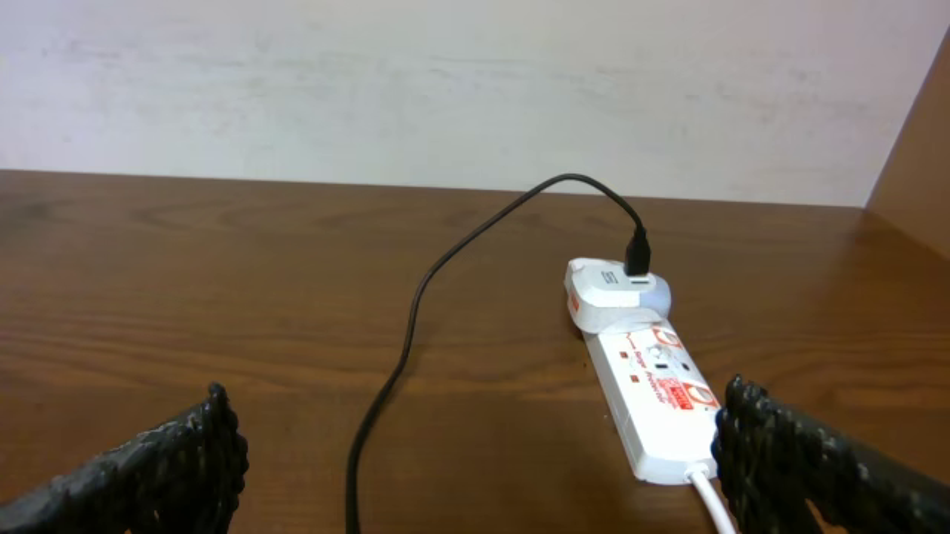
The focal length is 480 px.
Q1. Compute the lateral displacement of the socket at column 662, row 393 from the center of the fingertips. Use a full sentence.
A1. The arm's lateral step to align the jaws with the socket at column 662, row 393 is 0.114 m to the right.

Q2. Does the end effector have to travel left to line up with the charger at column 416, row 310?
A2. Yes

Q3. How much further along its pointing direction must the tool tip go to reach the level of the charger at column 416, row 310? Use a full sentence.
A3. The approach depth from the fingertips to the charger at column 416, row 310 is about 0.262 m.

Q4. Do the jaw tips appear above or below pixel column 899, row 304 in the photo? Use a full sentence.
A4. In the photo, the jaw tips are below pixel column 899, row 304.

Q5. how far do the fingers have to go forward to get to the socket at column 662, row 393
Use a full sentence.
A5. Along the tool axis, the socket at column 662, row 393 sits beyond the tool tip by 0.159 m.

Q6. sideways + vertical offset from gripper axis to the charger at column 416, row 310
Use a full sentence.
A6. The alignment correction needed for the charger at column 416, row 310 in the end effector's frame is 0.045 m to the left and 0.121 m down.

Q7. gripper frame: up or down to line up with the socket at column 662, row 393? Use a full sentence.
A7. To aim directly at the socket at column 662, row 393, the end effector must shift, in its own frame, down.

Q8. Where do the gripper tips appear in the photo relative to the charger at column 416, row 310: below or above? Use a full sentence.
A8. The gripper tips appear below the charger at column 416, row 310 in the photo.

